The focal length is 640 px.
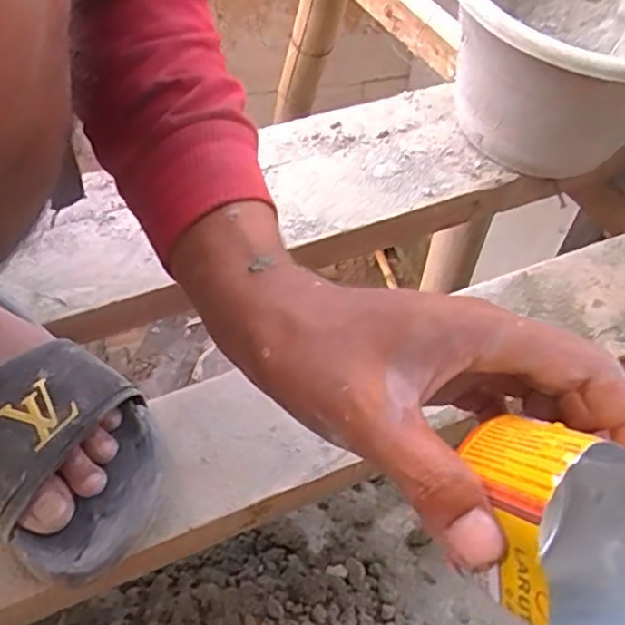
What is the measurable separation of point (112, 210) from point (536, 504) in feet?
1.533

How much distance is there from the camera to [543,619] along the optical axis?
0.196 metres

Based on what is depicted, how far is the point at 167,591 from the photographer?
0.515 m

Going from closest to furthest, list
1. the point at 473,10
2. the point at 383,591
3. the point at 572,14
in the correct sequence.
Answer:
the point at 473,10
the point at 383,591
the point at 572,14

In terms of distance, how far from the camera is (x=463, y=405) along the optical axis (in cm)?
29.7

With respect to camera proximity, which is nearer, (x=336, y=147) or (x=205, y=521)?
(x=205, y=521)

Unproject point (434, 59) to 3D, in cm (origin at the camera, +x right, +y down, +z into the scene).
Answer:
(15.9, -33.0, 83.1)

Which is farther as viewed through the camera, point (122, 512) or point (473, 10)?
point (473, 10)

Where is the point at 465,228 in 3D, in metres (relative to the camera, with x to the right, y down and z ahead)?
(0.150, -0.082, 0.622)

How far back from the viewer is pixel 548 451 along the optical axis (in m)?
0.206

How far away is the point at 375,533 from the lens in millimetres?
563

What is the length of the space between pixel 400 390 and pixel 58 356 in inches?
11.27

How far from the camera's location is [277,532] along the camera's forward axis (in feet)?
1.819

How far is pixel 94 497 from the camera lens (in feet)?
1.319

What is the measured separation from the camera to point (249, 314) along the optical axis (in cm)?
25.0

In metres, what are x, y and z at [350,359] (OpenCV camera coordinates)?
(0.014, 0.017, 0.228)

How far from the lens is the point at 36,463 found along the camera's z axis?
15.16 inches

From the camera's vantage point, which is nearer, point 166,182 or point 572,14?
point 166,182

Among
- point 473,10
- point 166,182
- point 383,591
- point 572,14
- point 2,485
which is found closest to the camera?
point 166,182

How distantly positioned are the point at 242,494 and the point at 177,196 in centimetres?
21.1

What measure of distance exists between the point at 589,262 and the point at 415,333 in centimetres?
35.4

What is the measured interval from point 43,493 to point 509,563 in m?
0.292

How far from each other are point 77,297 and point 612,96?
0.431 meters
